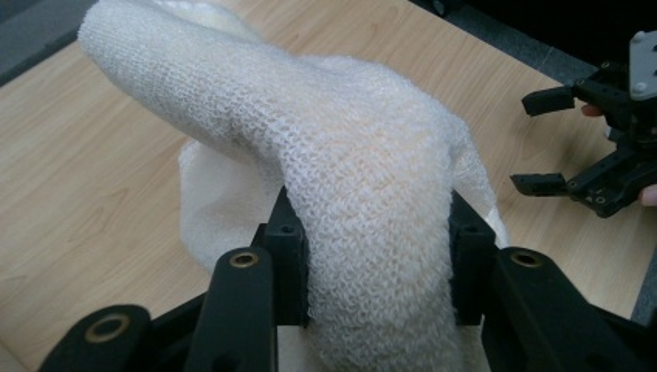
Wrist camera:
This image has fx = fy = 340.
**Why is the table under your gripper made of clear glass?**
It isn't glass; it has a light wood-grain surface.

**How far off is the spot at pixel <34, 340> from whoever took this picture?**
25.1 cm

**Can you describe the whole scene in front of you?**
My black gripper jaws are on either side of a bunched, off-white textured cloth above a light wood-grain table. On the right, another black gripper is open, with a bit of someone's fingers showing beside it. Dark grey flooring is visible past the table's edges.

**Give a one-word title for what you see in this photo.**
Towel

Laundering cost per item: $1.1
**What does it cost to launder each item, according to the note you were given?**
It costs $1.1 to launder each item.

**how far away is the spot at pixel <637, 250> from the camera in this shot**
30.3 cm

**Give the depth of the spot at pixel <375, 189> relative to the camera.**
7.9 cm

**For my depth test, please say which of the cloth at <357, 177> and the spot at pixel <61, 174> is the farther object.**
the spot at pixel <61, 174>

